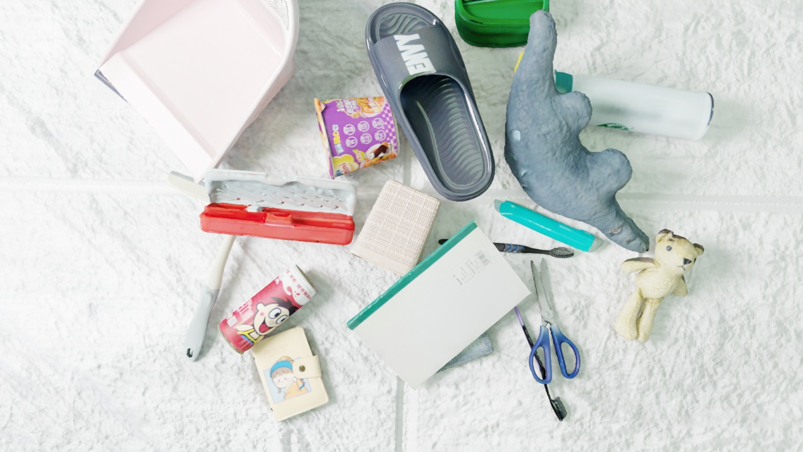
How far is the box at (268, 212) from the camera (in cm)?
76.9
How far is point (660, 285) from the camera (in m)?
0.735
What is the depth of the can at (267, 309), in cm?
78.7
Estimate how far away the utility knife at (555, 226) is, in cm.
80.4
